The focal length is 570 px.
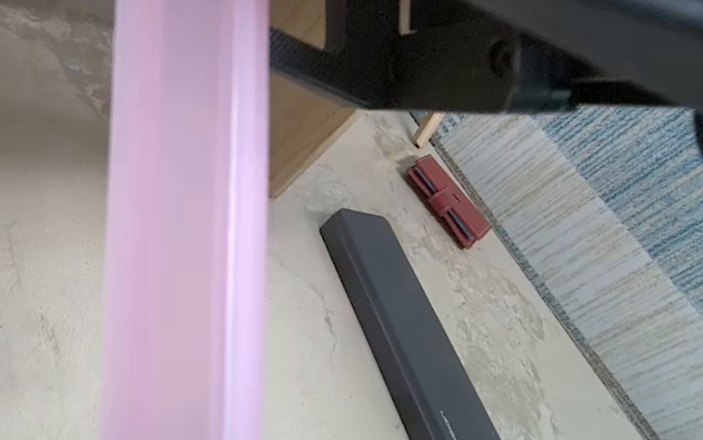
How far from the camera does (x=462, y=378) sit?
485 millimetres

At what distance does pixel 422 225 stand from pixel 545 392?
0.598ft

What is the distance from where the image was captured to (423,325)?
1.602 feet

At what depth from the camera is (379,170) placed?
663mm

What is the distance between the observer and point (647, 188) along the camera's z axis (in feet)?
2.593

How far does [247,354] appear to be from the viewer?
0.075 metres

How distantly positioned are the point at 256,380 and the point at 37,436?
21.8 cm

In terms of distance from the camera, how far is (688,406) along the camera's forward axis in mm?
784

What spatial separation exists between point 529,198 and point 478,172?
0.239 feet

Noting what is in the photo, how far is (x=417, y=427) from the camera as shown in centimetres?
43.9

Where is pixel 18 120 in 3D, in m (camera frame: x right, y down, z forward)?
(-0.211, -0.059, 0.323)

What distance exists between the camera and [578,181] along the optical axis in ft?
2.719

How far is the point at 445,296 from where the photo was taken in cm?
60.5

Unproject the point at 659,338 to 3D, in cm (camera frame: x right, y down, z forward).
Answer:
(32.7, 12.0, 79.4)

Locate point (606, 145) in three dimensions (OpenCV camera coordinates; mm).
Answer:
(290, -90, 810)
